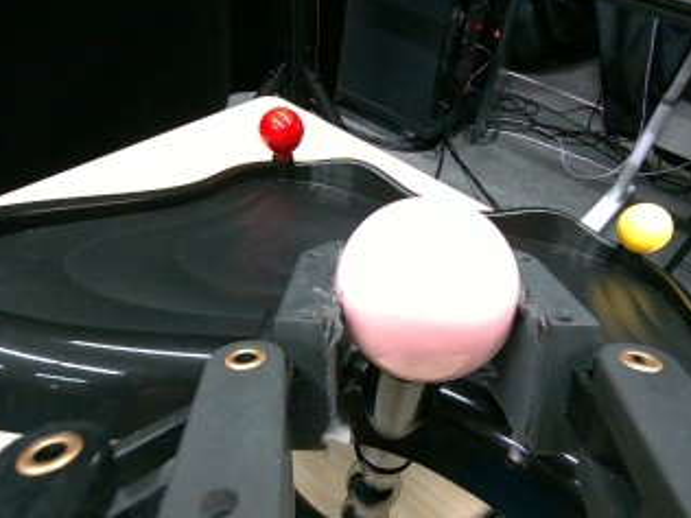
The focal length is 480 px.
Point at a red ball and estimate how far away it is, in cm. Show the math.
Position in the image: (280, 132)
Edge pixels: (271, 109), (292, 150)
Apparent size = √((292 − 271)² + (150 − 109)²) = 46 px
Real size ≈ 3.0 cm
Depth = focal length × real size ÷ apparent size = 480 × 3.0 ÷ 46 = 31.3 cm
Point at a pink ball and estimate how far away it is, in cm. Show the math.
Position in the image: (427, 287)
Edge pixels: (402, 376), (449, 208)
Apparent size = √((449 − 402)² + (376 − 208)²) = 174 px
Real size ≈ 3.3 cm
Depth = focal length × real size ÷ apparent size = 480 × 3.3 ÷ 174 = 9.1 cm
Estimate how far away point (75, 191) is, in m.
0.468
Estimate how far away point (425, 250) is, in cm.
8.6
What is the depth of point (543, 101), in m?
2.141
